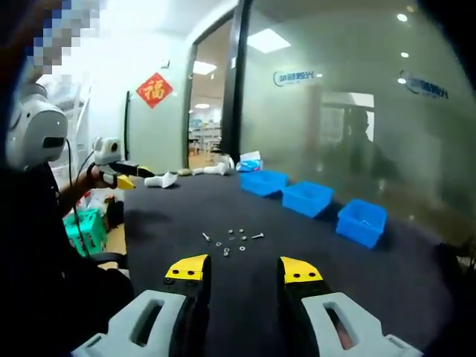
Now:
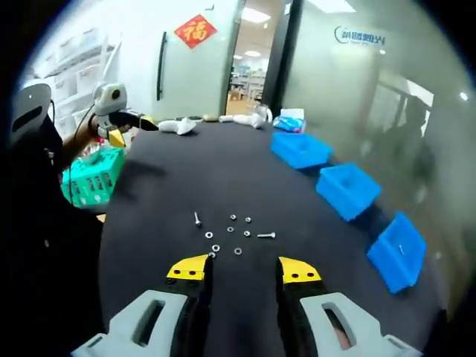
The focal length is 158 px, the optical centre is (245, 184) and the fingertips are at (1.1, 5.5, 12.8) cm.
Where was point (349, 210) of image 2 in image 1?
[312, 210]
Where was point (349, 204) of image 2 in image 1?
[311, 206]
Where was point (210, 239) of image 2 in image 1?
[220, 246]
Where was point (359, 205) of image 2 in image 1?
[319, 205]
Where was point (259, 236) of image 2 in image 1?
[253, 237]
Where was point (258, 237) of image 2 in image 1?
[252, 238]
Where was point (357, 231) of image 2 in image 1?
[323, 222]
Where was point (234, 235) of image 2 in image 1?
[235, 240]
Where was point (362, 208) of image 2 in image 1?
[323, 206]
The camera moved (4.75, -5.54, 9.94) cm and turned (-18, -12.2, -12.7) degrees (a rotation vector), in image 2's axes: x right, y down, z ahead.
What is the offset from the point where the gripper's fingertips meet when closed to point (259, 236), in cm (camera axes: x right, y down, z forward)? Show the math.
Match in image 1: (253, 237)
Lens distortion: small
Without the rotation = (253, 237) rotated by (18, 12.2, 12.7) degrees = (280, 191)
Disparity in y = 191 - 236 = -45 px
Pixels from centre = 191 - 184 = 7 px
Depth = (focal length × move down - pixels from centre × move ahead) / disparity = (158 × (-5.54) - 7 × 9.94) / (-45) = (-875.32 - 69.58) / (-45) = -944.9 / (-45) = 21.0 cm
Right of the camera ≈ 2.0 cm
Down from the camera ≈ 7.2 cm
From the fingertips = (right, down, depth) - fingertips = (2.0, 7.2, 21.0) - (1.1, 5.5, 12.8) = (0.9, 1.7, 8.2) cm
Is that point where the fingertips would close? no
